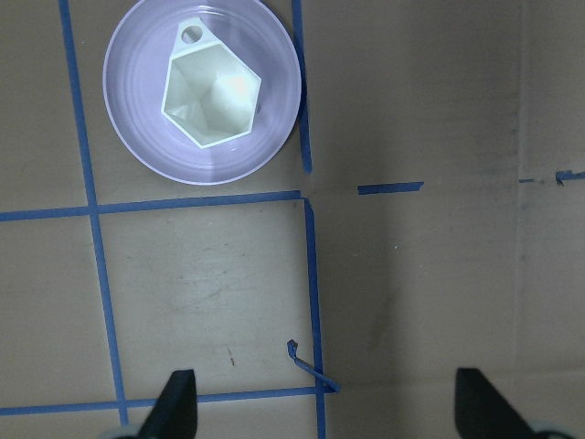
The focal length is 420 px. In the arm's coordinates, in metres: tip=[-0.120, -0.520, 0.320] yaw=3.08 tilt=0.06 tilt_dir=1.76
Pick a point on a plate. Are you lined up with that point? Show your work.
Plate: pixel (249, 27)
Where the gripper would land: (301, 224)
Offset right in the picture ≈ -0.053 m
Offset up in the picture ≈ 0.208 m
Picture right, in the arm's axes = (cos(yaw), sin(yaw)) = (cos(3.08), sin(3.08)) = (-0.998, 0.062)
Picture up, in the arm's axes = (-sin(yaw), cos(yaw)) = (-0.062, -0.998)
Move = offset right × picture right + offset up × picture up = -0.053 × (-0.998, 0.062) + 0.208 × (-0.062, -0.998) = (0.040, -0.211) m
Target = tip + move = (-0.120, -0.520) + (0.040, -0.211) = (-0.080, -0.731) m
Distance to move = √(0.040² + (-0.211)²) = 0.215 m
Lined up (within 0.02 m)? 0.215 ≥ 0.02, so no
